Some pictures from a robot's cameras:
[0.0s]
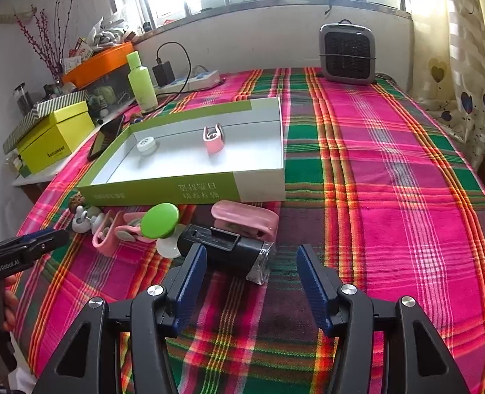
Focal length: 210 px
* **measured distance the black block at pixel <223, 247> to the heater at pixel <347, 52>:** 420 mm
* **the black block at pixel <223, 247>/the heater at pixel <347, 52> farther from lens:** the heater
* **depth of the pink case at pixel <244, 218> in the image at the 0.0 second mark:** 144 mm
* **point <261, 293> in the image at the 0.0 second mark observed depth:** 126 mm
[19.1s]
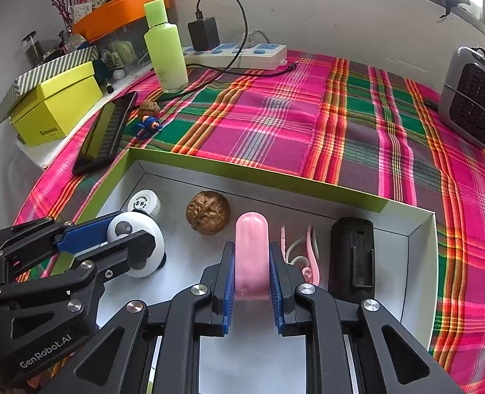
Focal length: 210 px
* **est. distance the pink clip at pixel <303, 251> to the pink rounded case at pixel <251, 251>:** 42 mm
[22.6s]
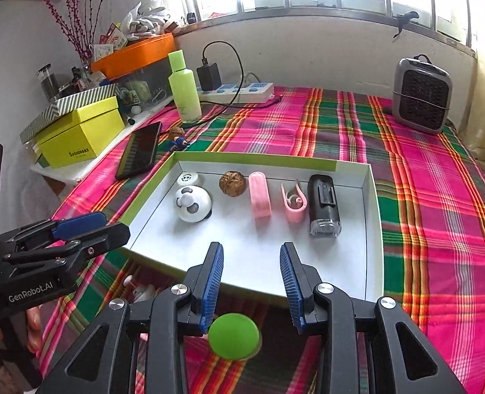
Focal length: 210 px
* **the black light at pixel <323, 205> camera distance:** 181 mm
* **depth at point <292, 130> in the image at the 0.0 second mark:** 251 mm
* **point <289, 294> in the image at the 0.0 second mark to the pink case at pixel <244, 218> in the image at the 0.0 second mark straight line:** 59 mm
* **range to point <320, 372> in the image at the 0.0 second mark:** 82 mm
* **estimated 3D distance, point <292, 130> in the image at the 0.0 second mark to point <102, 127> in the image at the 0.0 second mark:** 449 mm
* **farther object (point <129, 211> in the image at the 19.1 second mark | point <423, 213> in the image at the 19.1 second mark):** point <129, 211> in the image at the 19.1 second mark
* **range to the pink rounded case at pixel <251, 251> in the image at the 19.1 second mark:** 106 mm
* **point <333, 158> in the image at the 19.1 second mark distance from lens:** 171 mm
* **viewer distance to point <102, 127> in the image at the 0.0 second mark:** 418 mm
